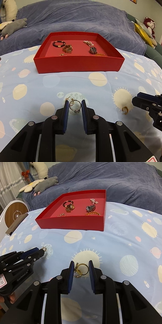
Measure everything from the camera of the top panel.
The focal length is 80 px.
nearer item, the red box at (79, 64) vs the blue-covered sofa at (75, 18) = The red box
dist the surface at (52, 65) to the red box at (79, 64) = 2.6 inches
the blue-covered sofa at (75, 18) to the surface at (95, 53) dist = 35.6 inches
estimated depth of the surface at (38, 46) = 11.6 inches
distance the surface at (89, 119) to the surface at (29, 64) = 9.2 inches
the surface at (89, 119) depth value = 2.9 inches
